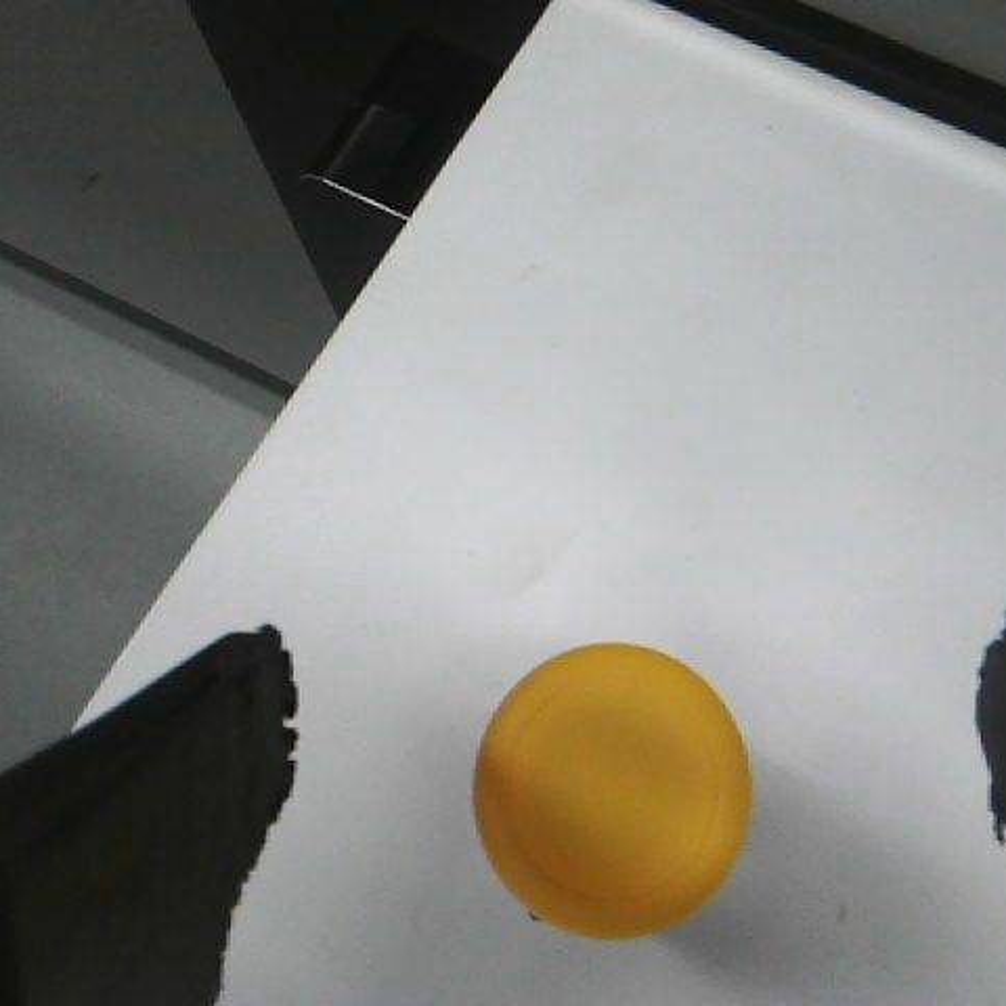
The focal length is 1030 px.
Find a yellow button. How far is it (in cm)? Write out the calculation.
Position in the image: (615, 776)
Edges: (548, 663), (678, 921)
Size in the image = sqrt((678 - 548)^2 + (921 - 663)^2) = 289 px
Physical size: about 3.9 cm
Distance from the camera = focal length * physical size / size in the image = 1030 * 3.9 / 289 = 13.9 cm
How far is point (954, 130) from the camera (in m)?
0.275
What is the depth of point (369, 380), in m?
0.244
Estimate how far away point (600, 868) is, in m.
0.139
